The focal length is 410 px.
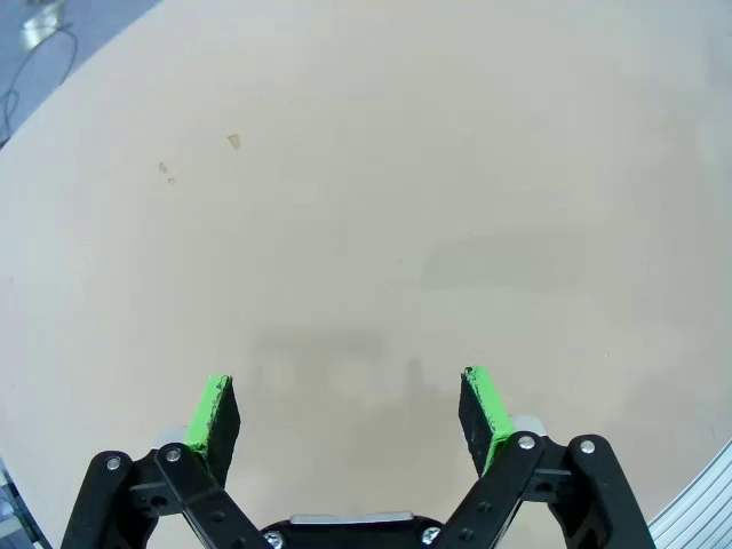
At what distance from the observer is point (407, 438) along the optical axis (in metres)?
0.240

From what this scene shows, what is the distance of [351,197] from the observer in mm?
262

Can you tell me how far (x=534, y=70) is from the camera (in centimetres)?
26.3

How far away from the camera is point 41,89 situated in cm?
123.2

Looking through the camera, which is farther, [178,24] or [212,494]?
[178,24]

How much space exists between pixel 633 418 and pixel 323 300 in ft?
0.744

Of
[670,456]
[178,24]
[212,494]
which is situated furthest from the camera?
[178,24]

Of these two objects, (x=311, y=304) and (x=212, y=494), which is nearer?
(x=212, y=494)

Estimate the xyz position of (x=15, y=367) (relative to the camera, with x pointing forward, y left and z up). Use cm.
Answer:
(26.2, 29.0, -7.2)

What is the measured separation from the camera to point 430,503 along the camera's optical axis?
0.233 m

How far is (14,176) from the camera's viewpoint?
29.0cm

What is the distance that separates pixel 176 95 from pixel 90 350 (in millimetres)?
206

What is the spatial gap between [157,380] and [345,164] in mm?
193

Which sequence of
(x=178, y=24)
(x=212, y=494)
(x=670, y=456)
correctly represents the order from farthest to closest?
1. (x=178, y=24)
2. (x=670, y=456)
3. (x=212, y=494)

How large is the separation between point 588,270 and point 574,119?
0.363ft

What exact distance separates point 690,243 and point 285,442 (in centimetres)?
32.1

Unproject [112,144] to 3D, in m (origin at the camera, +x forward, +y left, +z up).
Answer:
(0.282, 0.197, 0.112)

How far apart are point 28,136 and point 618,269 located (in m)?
0.518

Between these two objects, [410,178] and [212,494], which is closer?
[212,494]

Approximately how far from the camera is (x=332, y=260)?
0.258m

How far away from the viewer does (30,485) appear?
0.809 feet

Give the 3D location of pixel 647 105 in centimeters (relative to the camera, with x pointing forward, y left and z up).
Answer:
(25.4, -23.4, 14.3)

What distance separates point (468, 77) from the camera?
0.266m
